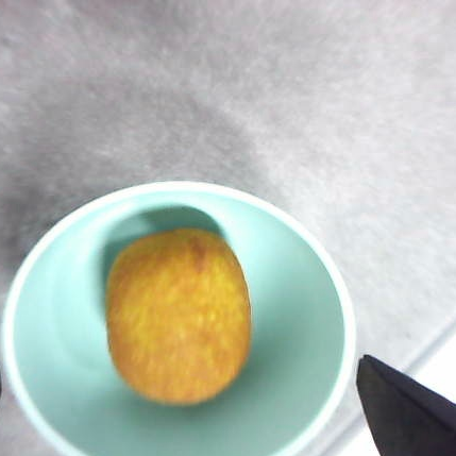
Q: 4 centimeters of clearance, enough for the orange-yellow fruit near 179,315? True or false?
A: False
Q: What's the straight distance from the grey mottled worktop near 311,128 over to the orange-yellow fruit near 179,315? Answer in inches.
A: Just about 3.7 inches.
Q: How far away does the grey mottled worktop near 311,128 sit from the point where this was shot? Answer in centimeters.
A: Somewhere near 19.8 centimeters.
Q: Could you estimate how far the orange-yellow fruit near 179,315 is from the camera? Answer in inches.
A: 6.9 inches.
